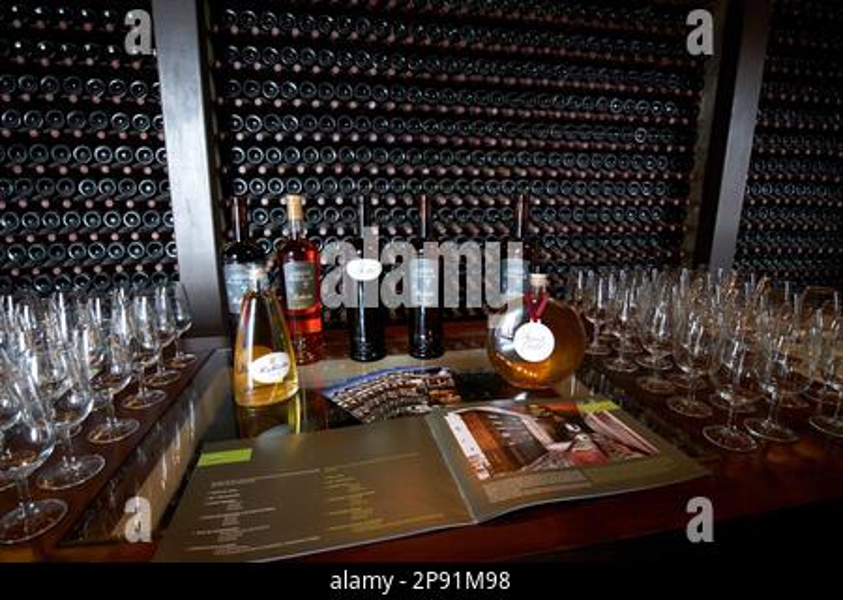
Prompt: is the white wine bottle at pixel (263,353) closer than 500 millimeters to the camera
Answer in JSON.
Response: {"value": false}

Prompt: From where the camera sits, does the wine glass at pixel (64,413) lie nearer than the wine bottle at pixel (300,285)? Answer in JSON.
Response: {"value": true}

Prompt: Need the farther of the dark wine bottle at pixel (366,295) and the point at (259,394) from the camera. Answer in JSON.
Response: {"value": "dark wine bottle at pixel (366,295)"}

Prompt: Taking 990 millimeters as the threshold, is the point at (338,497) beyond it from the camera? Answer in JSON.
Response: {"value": false}

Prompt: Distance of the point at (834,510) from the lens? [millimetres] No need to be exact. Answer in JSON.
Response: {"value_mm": 629}

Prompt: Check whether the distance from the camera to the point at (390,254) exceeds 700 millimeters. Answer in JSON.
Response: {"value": true}

